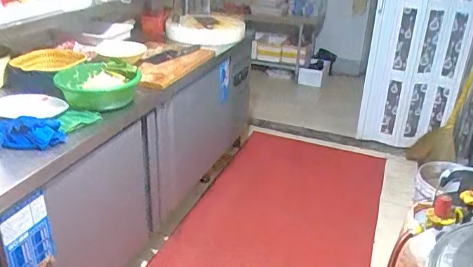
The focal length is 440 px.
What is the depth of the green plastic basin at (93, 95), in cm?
148.5
